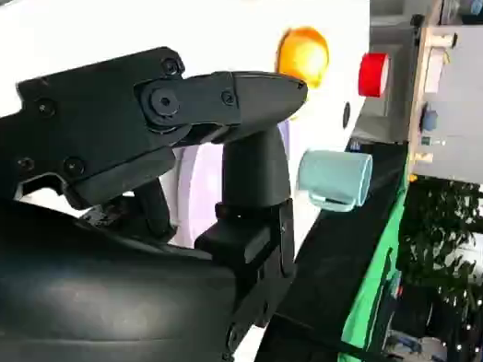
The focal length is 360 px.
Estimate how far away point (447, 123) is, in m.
2.21
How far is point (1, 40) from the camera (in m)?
0.15
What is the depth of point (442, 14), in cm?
201.8
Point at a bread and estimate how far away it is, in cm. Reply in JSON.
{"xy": [304, 53], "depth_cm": 39.4}
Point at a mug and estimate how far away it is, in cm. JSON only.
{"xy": [337, 179], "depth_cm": 52.0}
